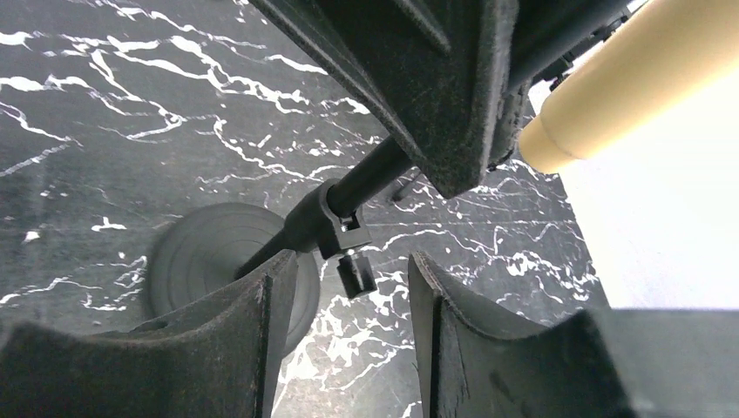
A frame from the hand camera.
### I need to know: is the spot at (119, 252) nearer the camera than the spot at (566, 130) is?
(A) No (B) Yes
A

### How far is the spot at (595, 88) from the spot at (3, 279)?
(A) 73 cm (B) 17 cm (C) 28 cm (D) 45 cm
C

### What's the depth to the spot at (595, 88)?
(A) 7 cm (B) 12 cm
B

### Does the spot at (3, 279) or the spot at (235, 242) sit farther from the camera?
(A) the spot at (3, 279) (B) the spot at (235, 242)
B

### What's the distance to the spot at (382, 82) from the camera position?
(A) 1 cm (B) 2 cm (C) 9 cm (D) 4 cm
C

### Please compute the straight-line distance between the spot at (358, 70) and the spot at (566, 130).
(A) 9 cm (B) 4 cm
A

